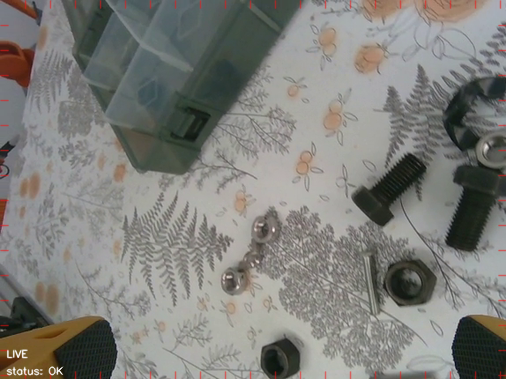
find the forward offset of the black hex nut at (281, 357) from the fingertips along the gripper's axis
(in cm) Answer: 9.7 centimetres
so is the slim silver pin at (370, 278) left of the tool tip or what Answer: no
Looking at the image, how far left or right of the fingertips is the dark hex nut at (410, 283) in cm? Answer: 7.0 centimetres right
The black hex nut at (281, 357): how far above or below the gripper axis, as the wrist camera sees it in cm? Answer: 12.4 centimetres down
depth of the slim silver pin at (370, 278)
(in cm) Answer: 20.0 centimetres
